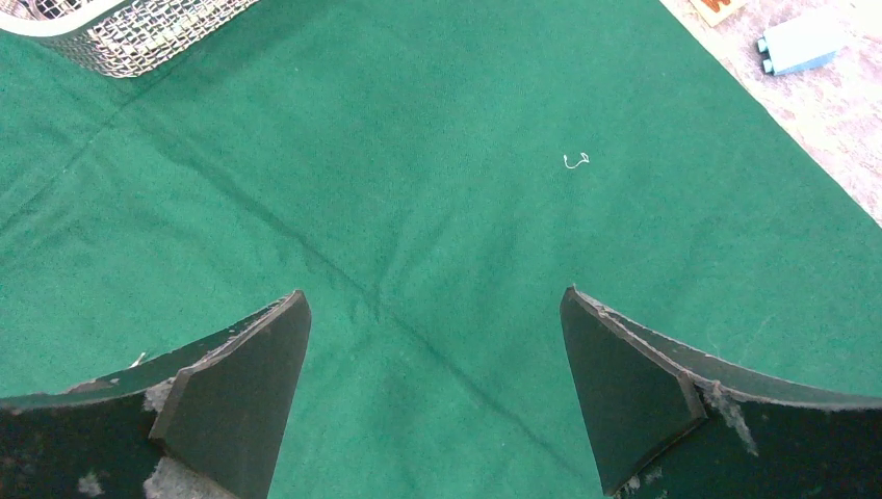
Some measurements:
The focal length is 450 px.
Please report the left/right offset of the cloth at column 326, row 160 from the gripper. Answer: 6.5cm to the left, roughly.
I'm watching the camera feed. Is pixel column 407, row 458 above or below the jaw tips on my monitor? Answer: In the photo, pixel column 407, row 458 is below the jaw tips.
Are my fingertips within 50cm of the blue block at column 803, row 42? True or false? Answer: true
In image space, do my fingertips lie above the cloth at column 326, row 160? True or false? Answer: False.
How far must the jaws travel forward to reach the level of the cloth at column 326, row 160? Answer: Around 12.8cm forward.
